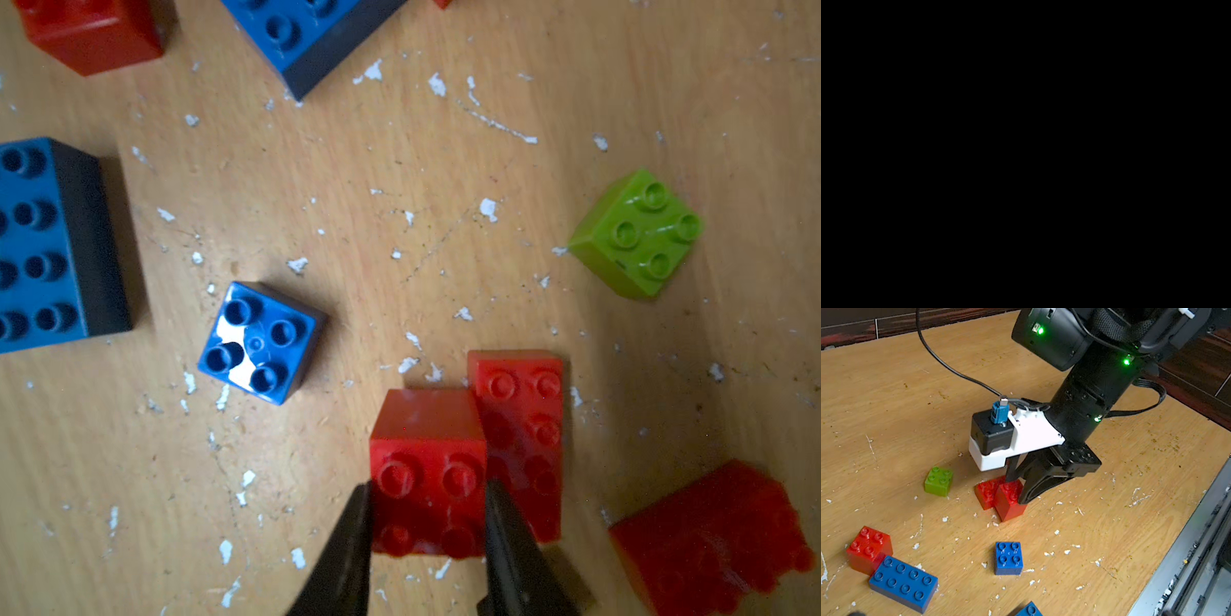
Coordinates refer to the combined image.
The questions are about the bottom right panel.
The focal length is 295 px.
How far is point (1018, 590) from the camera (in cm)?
34.5
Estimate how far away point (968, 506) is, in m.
0.41
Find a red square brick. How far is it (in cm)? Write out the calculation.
Position in the image: (869, 549)
Edges: (854, 540), (881, 560)
Size in the image = √((881 − 854)² + (560 − 540)²) = 34 px
Actual size ≈ 3.6 cm
Depth = focal length × actual size ÷ size in the image = 295 × 3.6 ÷ 34 = 31.2 cm
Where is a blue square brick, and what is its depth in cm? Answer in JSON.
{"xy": [1008, 558], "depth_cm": 34.9}
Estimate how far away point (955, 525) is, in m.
0.39
